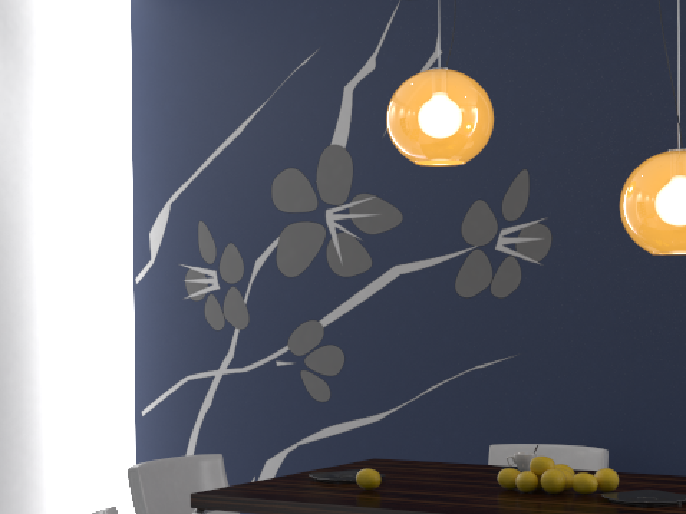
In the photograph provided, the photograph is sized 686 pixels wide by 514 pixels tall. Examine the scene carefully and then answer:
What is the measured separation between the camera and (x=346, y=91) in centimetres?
630

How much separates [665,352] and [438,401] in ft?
3.71

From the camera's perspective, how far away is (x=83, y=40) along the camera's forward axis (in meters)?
7.20

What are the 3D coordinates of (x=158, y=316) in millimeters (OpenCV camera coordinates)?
(-992, 324, 6910)

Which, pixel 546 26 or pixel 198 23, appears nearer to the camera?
pixel 546 26

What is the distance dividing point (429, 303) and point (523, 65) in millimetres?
1180

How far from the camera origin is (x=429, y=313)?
6000 mm

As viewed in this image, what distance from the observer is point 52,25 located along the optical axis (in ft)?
23.0

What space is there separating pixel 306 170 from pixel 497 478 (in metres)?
2.51

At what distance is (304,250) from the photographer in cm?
640

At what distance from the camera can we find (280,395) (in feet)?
21.2

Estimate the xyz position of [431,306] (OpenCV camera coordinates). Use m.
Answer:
(0.42, 0.23, 6.00)

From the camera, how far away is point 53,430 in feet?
22.6

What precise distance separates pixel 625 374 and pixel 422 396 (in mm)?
1019

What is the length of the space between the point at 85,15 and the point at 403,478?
3905 millimetres

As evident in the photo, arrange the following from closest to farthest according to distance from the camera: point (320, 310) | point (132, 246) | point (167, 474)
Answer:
point (167, 474) → point (320, 310) → point (132, 246)

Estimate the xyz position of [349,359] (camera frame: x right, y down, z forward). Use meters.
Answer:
(0.03, 0.50, 6.24)

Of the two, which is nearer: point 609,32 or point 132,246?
point 609,32

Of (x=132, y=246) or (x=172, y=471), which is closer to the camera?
(x=172, y=471)

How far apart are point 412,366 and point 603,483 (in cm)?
219

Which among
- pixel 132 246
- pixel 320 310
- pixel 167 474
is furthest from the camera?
pixel 132 246

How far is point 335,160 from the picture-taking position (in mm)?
6322

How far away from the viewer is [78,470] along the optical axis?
702 centimetres
